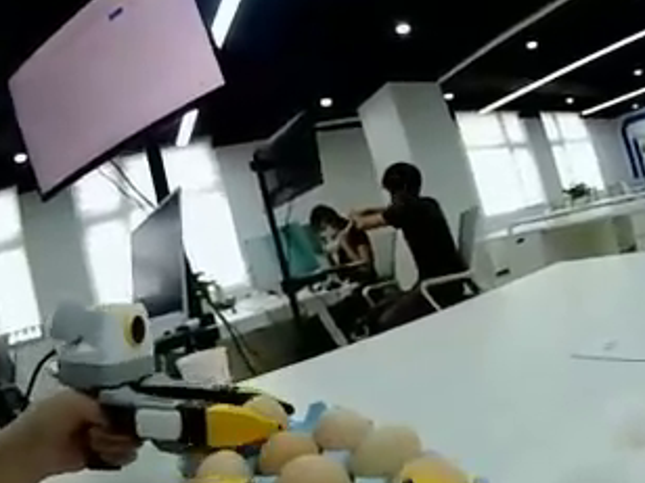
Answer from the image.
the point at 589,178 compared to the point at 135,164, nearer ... the point at 135,164
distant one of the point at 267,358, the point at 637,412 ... the point at 267,358
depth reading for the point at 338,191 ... 5.26 m
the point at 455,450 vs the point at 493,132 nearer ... the point at 455,450
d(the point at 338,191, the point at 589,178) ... 3.85 m
